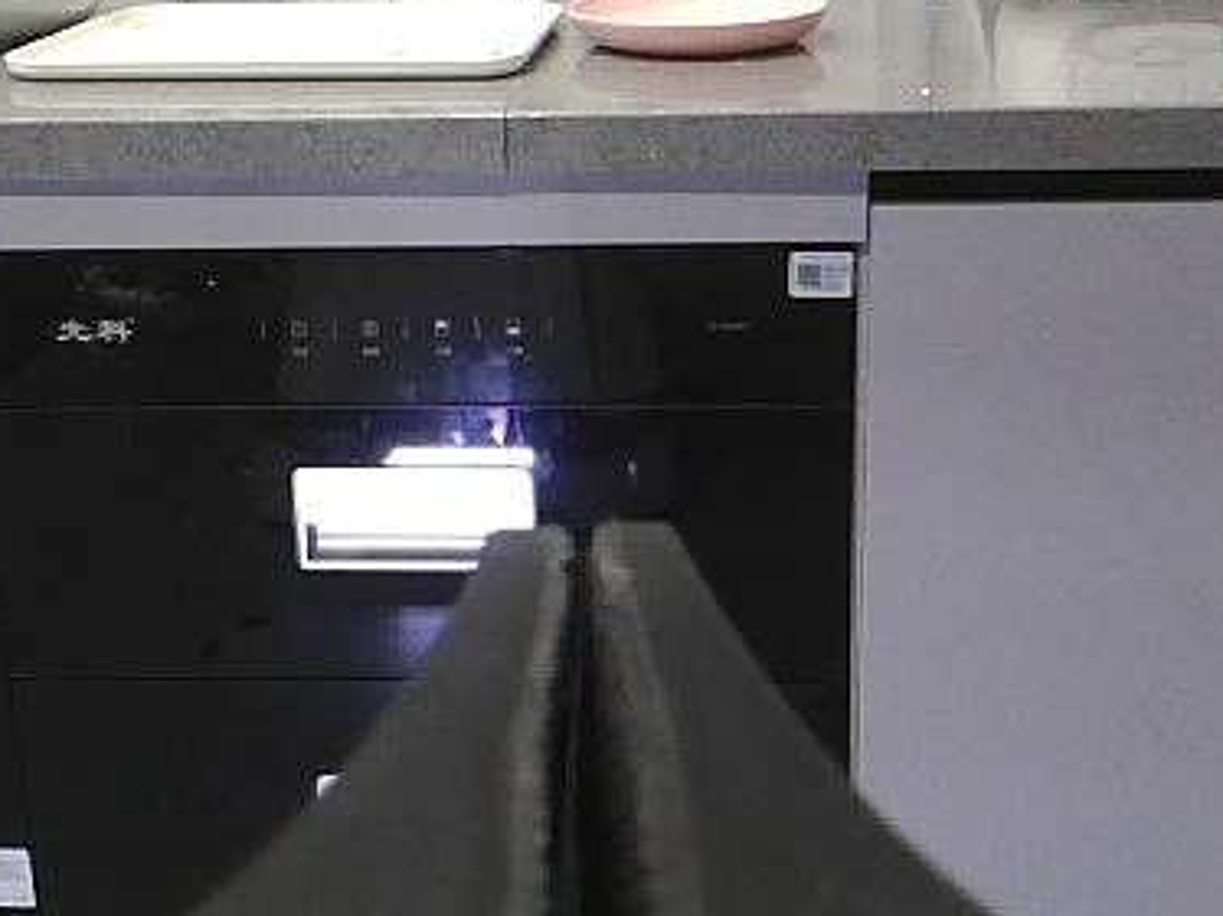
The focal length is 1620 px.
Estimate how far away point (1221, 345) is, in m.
1.032
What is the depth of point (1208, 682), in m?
1.106
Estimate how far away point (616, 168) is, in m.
1.016
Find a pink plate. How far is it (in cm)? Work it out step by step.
Position in the image: (786, 14)
Opposite edges: (570, 19), (819, 19)
Apparent size = 819 − 570 = 249 px
Physical size ≈ 18.4 cm
Distance from the camera = focal length × physical size / apparent size = 1620 × 18.4 / 249 = 119.7 cm
